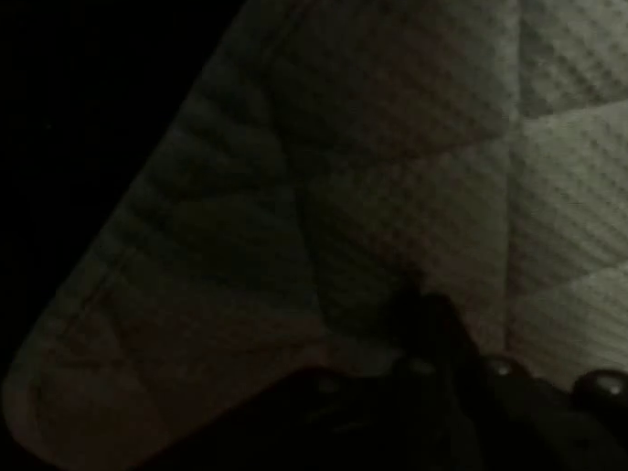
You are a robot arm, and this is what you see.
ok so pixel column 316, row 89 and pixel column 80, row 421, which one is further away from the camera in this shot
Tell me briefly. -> Pixel column 80, row 421 is further.
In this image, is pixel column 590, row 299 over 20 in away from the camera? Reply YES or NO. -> NO
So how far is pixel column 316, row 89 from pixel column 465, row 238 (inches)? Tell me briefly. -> Approximately 2.1 in.
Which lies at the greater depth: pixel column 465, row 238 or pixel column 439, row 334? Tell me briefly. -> pixel column 465, row 238
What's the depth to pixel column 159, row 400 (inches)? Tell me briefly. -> Roughly 7.5 in.
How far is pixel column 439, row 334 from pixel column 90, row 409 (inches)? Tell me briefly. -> They're about 4.1 in apart.
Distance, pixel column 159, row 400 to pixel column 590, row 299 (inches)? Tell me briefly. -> It comes to 4.9 in.
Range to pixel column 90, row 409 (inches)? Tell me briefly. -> The camera is 7.4 in from pixel column 90, row 409.
